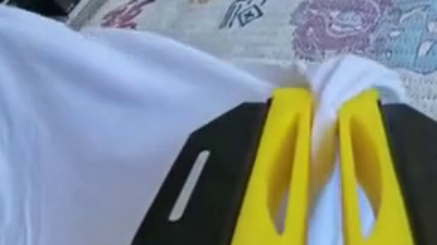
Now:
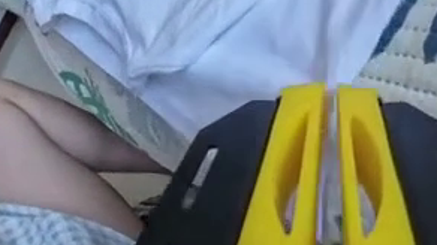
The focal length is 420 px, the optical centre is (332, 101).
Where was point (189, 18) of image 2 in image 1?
out of view
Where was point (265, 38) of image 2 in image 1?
out of view
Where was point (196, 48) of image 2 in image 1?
out of view
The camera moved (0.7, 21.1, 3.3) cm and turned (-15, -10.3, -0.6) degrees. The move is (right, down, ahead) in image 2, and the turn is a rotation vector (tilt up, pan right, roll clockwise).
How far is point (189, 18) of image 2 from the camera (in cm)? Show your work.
In image 1: out of view, so can't triangulate
Estimated depth ≈ 27.1 cm
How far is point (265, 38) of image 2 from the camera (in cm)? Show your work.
In image 1: out of view, so can't triangulate
Estimated depth ≈ 24.2 cm
